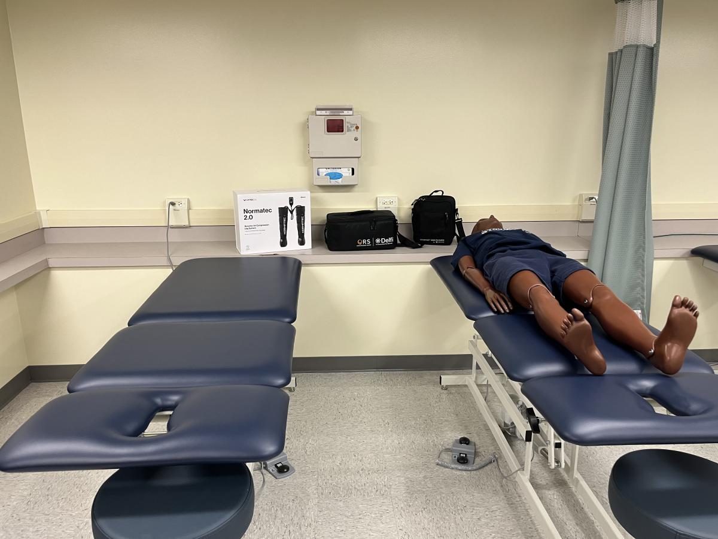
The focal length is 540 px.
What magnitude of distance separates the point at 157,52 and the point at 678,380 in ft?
8.61

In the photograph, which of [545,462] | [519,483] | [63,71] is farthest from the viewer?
[63,71]

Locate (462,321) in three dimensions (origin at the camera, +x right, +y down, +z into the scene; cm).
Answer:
(55, 27, 284)

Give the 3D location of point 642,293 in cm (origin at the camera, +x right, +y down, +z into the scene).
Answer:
(136, 11, 258)

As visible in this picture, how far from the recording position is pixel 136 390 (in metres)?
1.29

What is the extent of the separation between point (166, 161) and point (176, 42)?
59 centimetres

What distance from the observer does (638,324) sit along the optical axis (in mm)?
1609

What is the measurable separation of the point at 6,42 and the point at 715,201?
376cm

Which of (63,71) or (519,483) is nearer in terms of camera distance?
(519,483)

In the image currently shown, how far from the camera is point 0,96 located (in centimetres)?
252

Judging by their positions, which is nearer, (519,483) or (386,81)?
(519,483)

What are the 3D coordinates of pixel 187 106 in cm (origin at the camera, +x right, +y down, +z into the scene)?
(-88, -83, 274)

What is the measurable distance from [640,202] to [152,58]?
246 centimetres

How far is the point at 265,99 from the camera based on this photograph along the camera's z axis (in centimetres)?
275

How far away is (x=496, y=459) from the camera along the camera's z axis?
7.03 ft

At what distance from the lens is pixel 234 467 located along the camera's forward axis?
4.26ft

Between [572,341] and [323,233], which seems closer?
[572,341]

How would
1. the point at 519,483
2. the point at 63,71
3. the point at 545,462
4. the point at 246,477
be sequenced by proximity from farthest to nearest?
the point at 63,71
the point at 545,462
the point at 519,483
the point at 246,477

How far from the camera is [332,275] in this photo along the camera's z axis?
269 cm

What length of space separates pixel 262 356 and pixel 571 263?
4.18 ft

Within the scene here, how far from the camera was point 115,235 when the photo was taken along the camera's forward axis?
2855mm

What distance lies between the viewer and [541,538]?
1.75 metres

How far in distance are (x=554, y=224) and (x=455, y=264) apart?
933 millimetres
